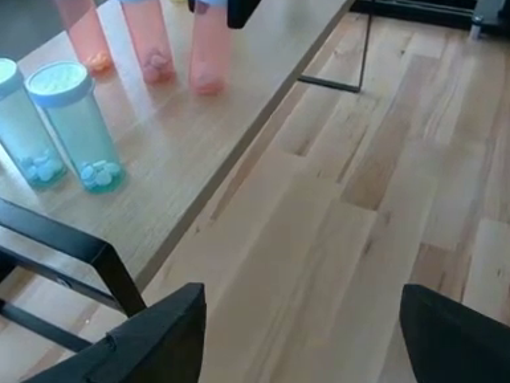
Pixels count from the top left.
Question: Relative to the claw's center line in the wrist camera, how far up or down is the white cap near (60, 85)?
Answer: up by 5.1 cm

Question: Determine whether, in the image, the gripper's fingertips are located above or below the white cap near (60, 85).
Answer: below

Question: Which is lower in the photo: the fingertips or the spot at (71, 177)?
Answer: the fingertips

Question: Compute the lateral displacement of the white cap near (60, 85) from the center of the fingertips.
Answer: left by 10.6 cm

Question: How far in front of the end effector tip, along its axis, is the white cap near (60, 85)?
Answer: 10.5 cm

